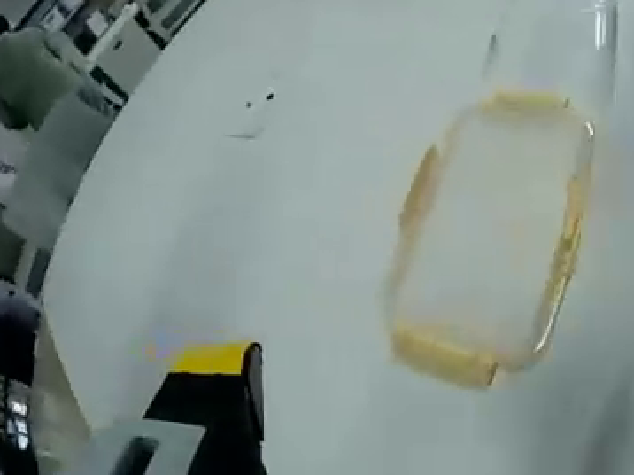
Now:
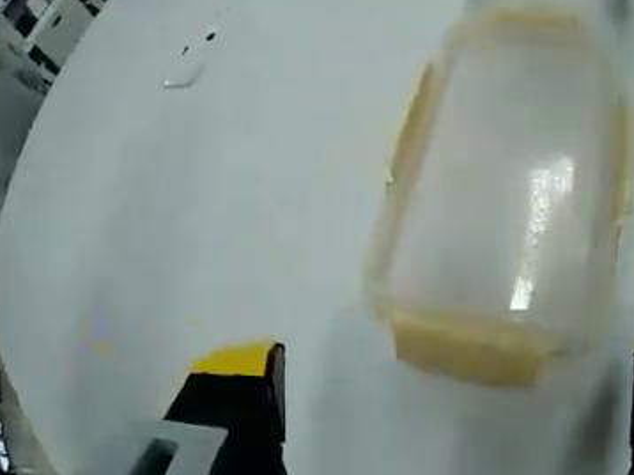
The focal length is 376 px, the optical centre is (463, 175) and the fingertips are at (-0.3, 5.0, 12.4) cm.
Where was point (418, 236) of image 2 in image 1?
[420, 276]
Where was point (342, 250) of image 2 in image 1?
[365, 285]
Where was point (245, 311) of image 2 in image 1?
[289, 329]
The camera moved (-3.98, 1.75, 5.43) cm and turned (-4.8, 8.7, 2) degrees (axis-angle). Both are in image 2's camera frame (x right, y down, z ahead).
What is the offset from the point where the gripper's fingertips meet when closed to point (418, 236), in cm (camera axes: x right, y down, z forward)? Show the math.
Same point in image 1: (420, 276)
Lens distortion: small
With the camera's turn undone = (420, 276) rotated by (4.8, -8.7, -2) degrees = (365, 248)
Shift in x = 365 - 418 = -53 px
Pixels from centre = 365 - 463 = -98 px
Depth = (focal length * move right - pixels from centre * move ahead) / shift = (376 * (-3.98) - (-98) * 5.43) / (-53) = (-1496.48 - (-532.14)) / (-53) = -964.34 / (-53) = 18.2 cm
Right of the camera = (x - centre x) * depth / focal length = (418 - 463) * 18.2 / 376 = -2.2 cm
Down from the camera = (y - centre y) * depth / focal length = (236 - 175) * 18.2 / 376 = 3.0 cm
Offset = (right, down, depth) - fingertips = (-2.2, 3.0, 18.2) - (-0.3, 5.0, 12.4) = (-1.9, -2.0, 5.8) cm
Between the fingers? no
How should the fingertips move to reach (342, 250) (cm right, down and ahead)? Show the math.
Same point in image 1: (365, 285)
Lens distortion: small
With the camera's turn undone = (365, 285) rotated by (4.8, -8.7, -2) degrees = (307, 261)
Shift in x = 307 - 342 = -35 px
Pixels from centre = 307 - 463 = -156 px
Depth = (focal length * move right - pixels from centre * move ahead) / shift = (376 * (-3.98) - (-156) * 5.43) / (-35) = (-1496.48 - (-847.08)) / (-35) = -649.4 / (-35) = 18.6 cm
Right of the camera: about -6.3 cm
Down from the camera: about 3.9 cm
Offset = (right, down, depth) - fingertips = (-6.3, 3.9, 18.6) - (-0.3, 5.0, 12.4) = (-6.0, -1.1, 6.2) cm
Between the fingers? no
